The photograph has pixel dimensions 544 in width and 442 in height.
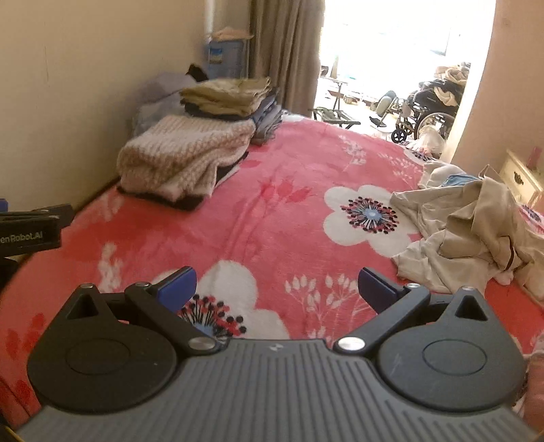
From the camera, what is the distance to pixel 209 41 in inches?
58.32

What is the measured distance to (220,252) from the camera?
39.4cm

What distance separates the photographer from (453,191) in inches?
18.51

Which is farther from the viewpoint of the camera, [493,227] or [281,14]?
[281,14]

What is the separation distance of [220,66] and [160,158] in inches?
57.80

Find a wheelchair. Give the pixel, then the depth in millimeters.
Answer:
(428,109), 1745 millimeters

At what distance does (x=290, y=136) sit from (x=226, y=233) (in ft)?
1.485

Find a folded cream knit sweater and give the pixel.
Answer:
(187, 153)

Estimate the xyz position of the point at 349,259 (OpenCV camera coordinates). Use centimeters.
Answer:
(11.9, 7.9, 40.4)

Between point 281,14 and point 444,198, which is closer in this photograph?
point 444,198

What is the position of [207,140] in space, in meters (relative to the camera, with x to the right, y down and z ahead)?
(-0.143, -0.145, 0.481)

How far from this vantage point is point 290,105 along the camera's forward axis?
1673 millimetres

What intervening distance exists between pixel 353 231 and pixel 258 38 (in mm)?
1701

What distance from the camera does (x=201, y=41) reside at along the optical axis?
1.412m

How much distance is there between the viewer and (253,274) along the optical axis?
367 mm

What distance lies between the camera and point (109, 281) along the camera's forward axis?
1.042 ft

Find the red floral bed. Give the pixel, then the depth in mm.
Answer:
[272, 211], 485 mm

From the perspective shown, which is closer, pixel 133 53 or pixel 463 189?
pixel 463 189

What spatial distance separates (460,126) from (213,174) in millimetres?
1771

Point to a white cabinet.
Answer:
(520, 177)

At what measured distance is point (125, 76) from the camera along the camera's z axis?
99.3 centimetres
